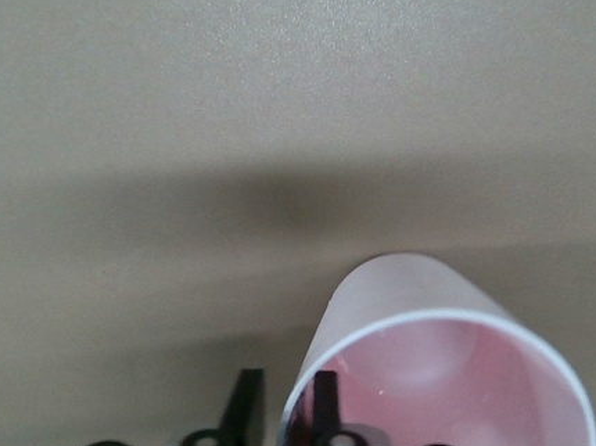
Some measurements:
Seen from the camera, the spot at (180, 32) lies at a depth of 7 inches.
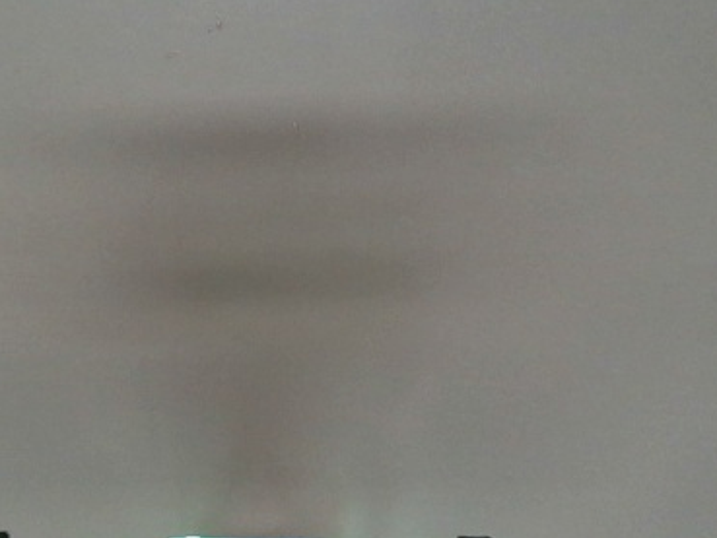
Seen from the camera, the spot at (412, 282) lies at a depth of 23 inches.
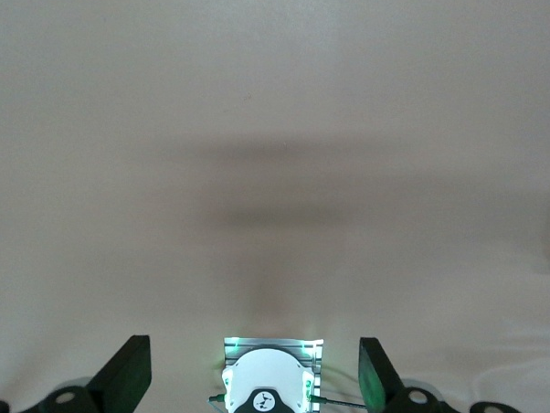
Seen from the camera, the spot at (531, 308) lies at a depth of 25 inches.
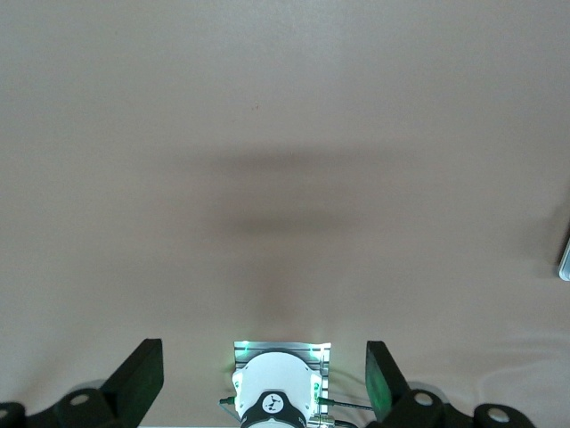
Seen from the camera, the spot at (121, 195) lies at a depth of 23 inches.
